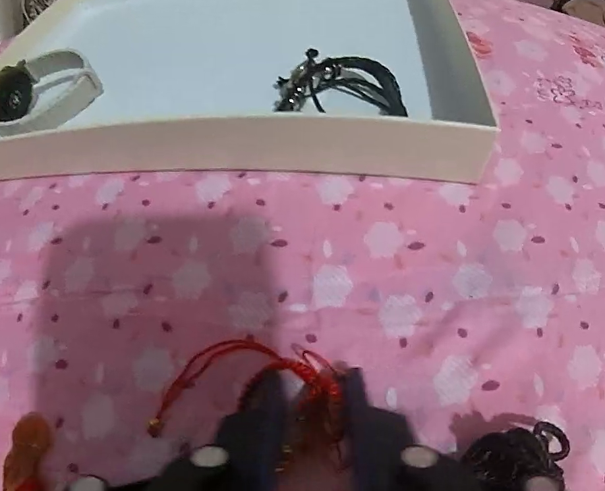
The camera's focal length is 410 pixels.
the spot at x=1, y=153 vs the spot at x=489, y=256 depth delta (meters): 0.027
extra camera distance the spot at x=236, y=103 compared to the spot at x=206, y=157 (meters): 0.033
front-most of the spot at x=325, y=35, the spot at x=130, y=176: spot at x=130, y=176
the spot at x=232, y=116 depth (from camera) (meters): 0.152
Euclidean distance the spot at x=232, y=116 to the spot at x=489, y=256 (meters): 0.114
